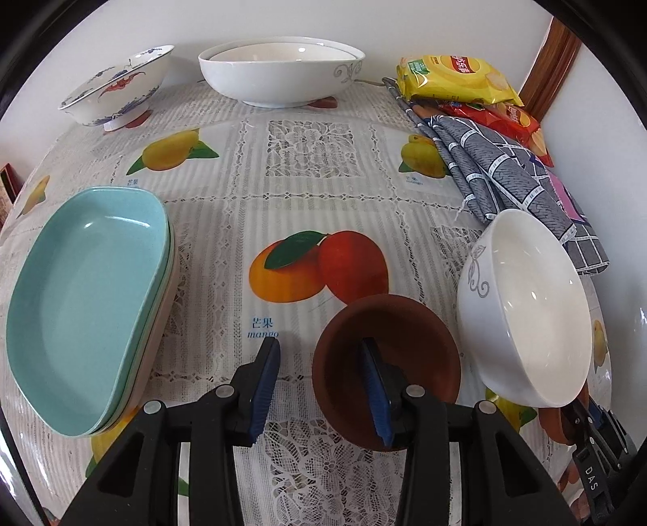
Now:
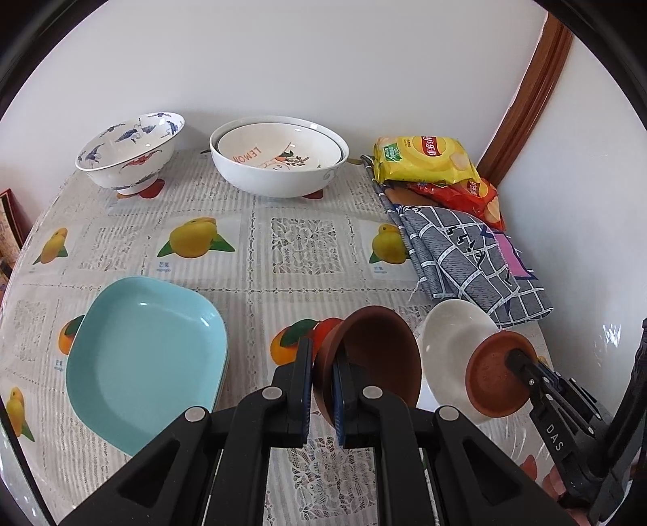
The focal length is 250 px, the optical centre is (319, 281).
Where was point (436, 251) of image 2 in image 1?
[484, 159]
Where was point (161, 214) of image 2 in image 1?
[142, 137]
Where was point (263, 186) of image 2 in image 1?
[259, 84]
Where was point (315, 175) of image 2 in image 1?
[323, 69]
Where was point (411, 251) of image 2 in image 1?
[452, 165]
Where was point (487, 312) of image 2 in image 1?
[560, 240]
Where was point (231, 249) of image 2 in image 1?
[215, 155]
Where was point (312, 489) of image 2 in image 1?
[300, 500]
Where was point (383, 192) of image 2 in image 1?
[411, 108]
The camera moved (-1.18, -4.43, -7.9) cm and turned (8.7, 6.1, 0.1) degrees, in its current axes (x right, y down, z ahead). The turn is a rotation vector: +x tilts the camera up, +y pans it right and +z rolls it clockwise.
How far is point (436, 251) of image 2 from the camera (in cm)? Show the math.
In image 1: (484, 159)
Lens distortion: too large to triangulate
Depth: about 27.2 cm
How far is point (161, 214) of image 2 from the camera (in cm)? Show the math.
In image 1: (142, 137)
Lens distortion: too large to triangulate
Depth: about 26.9 cm
